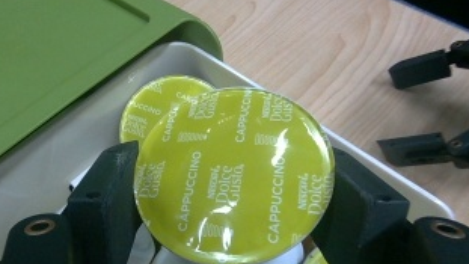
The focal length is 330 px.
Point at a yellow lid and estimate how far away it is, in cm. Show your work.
Pixel: (234, 180)
Edge pixels: (136, 177), (332, 177)
Size in pixels = 332 - 136 = 196 px
Actual size: about 5.2 cm
Distance from the camera = focal length * actual size / size in pixels = 330 * 5.2 / 196 = 8.8 cm
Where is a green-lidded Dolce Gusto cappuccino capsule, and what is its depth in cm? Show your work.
Pixel: (168, 91)
Edge pixels: (119, 130), (192, 77)
Size in pixels = sqrt((192 - 119)^2 + (130 - 77)^2) = 90 px
Actual size: about 4.1 cm
Distance from the camera = focal length * actual size / size in pixels = 330 * 4.1 / 90 = 15.0 cm
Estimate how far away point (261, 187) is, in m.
0.082
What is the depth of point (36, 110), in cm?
11.3
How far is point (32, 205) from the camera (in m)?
0.139
